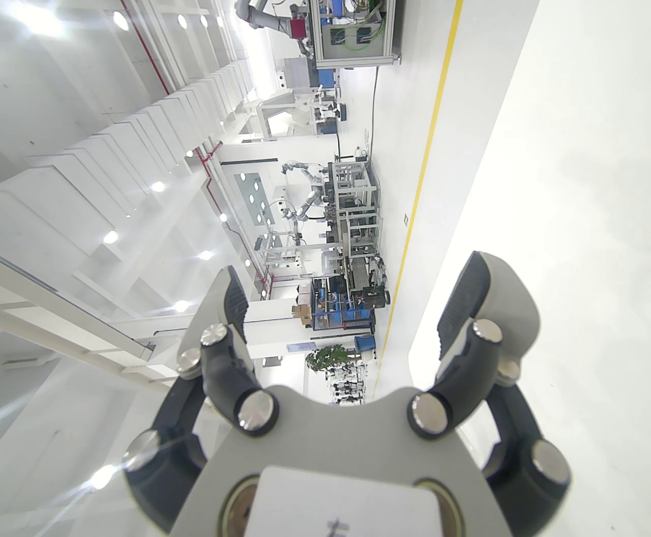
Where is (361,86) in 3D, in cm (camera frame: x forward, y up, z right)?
(421.9, 306.6, 30.1)

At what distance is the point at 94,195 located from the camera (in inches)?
117.82

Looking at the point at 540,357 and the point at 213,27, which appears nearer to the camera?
the point at 540,357

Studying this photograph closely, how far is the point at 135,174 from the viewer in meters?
3.377

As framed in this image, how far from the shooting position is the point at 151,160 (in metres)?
3.566

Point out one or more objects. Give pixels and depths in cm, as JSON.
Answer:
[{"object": "floor", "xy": [560, 152], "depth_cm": 21.3}]

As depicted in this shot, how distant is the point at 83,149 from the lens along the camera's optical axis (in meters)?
2.800

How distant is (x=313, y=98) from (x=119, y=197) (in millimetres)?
4305

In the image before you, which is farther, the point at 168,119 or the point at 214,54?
the point at 214,54

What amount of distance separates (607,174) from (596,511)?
0.306 m

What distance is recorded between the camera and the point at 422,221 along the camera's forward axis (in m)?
2.401

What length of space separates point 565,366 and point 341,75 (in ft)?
23.180

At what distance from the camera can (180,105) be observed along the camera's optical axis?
3.982 m

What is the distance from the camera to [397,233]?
3.304m

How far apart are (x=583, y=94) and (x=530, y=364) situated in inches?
11.12

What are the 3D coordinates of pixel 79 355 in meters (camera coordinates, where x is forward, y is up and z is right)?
(3.661, -1.697, -4.310)

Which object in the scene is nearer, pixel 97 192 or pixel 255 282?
pixel 97 192

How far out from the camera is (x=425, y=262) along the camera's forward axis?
7.872 ft
